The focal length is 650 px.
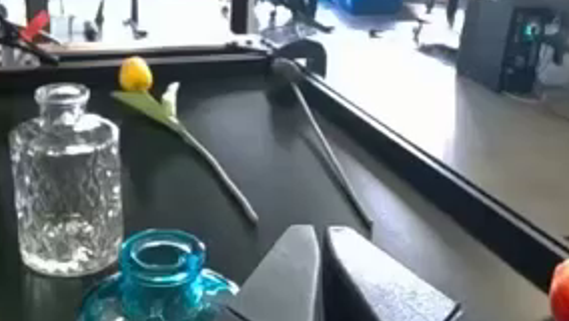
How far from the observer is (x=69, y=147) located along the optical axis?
1.190 ft

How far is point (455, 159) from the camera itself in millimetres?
2643

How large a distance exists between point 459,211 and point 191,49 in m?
0.44

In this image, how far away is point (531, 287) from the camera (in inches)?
16.21

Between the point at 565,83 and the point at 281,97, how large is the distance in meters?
3.14

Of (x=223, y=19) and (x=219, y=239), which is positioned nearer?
(x=219, y=239)

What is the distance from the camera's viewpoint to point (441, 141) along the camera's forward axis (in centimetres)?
281.4

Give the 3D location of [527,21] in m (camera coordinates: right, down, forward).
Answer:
(1.230, -0.705, 3.309)

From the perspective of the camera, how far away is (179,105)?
0.68m

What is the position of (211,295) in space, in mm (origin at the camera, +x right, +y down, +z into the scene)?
(-26, 47, 230)

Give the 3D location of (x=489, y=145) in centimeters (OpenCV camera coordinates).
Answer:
(87.4, -6.5, 280.0)

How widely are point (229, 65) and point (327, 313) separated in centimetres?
70.5

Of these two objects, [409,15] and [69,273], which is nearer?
[69,273]

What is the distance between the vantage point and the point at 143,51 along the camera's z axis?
0.79m

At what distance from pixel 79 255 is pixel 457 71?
3.54 m

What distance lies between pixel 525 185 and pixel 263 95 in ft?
6.49

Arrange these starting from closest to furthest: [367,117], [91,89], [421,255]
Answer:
[421,255] < [367,117] < [91,89]

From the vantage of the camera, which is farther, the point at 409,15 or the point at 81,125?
the point at 409,15

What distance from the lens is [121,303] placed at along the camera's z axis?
219 mm

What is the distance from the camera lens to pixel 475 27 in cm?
351.6

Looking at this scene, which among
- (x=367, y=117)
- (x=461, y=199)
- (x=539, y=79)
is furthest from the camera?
(x=539, y=79)

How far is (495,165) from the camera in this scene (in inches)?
102.53

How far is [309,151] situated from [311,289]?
1.667 feet
